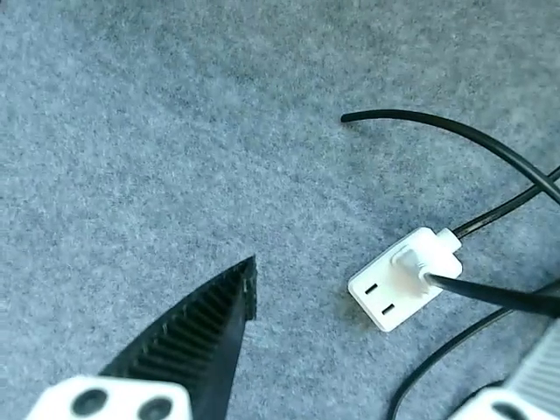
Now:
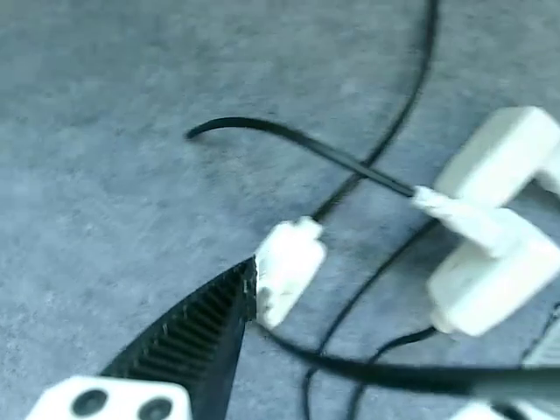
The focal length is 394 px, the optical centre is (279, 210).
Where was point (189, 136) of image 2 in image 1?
[344, 119]
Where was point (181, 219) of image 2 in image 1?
[310, 198]
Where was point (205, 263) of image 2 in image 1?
[320, 249]
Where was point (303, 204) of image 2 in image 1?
[441, 217]
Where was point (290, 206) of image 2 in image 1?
[428, 216]
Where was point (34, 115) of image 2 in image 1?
[192, 55]
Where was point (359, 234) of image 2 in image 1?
[491, 266]
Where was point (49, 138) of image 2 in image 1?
[200, 82]
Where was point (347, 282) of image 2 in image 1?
[465, 310]
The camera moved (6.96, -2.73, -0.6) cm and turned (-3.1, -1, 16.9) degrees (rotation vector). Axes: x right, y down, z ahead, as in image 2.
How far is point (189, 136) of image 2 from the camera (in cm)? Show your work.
Match in image 1: (344, 119)
Lens distortion: small
With the camera's turn undone = (344, 119) rotated by (3.1, 1, -16.9) degrees = (319, 80)
Parallax in x = 319 - 189 = 130 px
Pixels from centre = 319 - 279 = 40 px
Depth = (focal length · move right - pixels from centre · move ahead) / parallax = (394 · 6.96 - 40 · (-0.6)) / 130 = (2742.24 - (-24)) / 130 = 2766.24 / 130 = 21.3 cm
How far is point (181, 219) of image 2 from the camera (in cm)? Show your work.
Match in image 1: (310, 198)
Lens distortion: small
With the camera's turn undone = (310, 198) rotated by (3.1, 1, -16.9) degrees = (309, 167)
Parallax in x = 309 - 181 = 128 px
Pixels from centre = 309 - 279 = 30 px
Depth = (focal length · move right - pixels from centre · move ahead) / parallax = (394 · 6.96 - 30 · (-0.6)) / 128 = (2742.24 - (-18)) / 128 = 2760.24 / 128 = 21.6 cm
